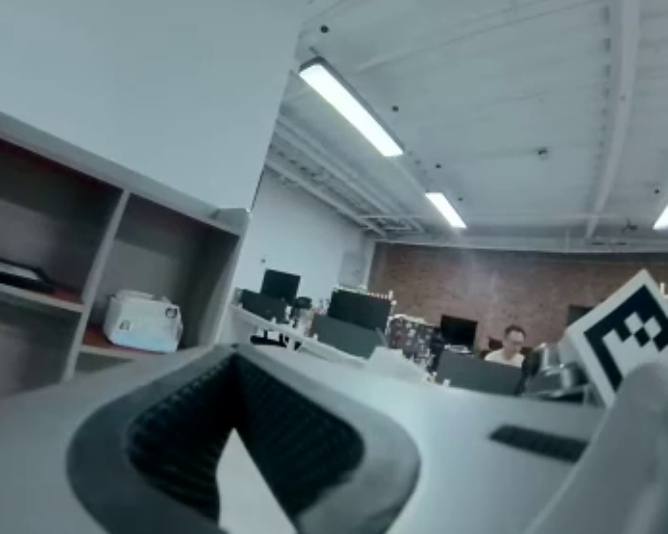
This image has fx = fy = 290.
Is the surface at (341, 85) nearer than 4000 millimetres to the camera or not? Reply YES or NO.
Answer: YES.
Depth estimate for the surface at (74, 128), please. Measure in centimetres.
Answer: Roughly 33.8 centimetres.
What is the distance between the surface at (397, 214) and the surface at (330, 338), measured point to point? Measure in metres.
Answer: approx 2.675 metres
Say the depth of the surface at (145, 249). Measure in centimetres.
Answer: Roughly 50.1 centimetres from the viewpoint.
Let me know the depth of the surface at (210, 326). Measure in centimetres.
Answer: Maybe 55.0 centimetres.
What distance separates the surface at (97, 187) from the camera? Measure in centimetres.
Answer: Roughly 37.1 centimetres from the viewpoint.
